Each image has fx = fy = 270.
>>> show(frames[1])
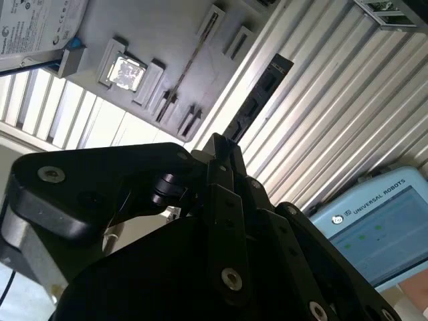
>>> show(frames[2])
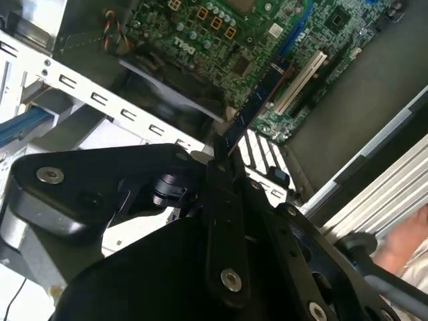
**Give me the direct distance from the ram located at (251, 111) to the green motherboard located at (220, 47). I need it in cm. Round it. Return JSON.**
{"value_cm": 20}

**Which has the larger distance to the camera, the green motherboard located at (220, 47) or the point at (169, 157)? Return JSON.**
{"value": "green motherboard located at (220, 47)"}

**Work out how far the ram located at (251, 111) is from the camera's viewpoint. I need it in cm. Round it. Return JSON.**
{"value_cm": 14}

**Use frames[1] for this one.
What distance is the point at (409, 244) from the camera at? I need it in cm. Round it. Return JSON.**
{"value_cm": 42}

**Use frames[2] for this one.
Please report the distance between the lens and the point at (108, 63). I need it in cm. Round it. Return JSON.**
{"value_cm": 23}

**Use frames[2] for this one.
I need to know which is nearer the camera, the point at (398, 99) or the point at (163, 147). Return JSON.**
{"value": "point at (163, 147)"}

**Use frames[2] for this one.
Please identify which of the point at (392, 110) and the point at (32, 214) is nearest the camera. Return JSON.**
{"value": "point at (32, 214)"}

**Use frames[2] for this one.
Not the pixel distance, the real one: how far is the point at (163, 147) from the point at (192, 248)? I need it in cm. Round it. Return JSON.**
{"value_cm": 5}

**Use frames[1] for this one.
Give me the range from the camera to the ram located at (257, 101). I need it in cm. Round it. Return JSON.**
{"value_cm": 14}

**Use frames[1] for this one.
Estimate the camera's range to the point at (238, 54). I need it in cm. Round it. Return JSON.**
{"value_cm": 29}

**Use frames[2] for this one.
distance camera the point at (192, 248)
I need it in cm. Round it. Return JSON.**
{"value_cm": 8}

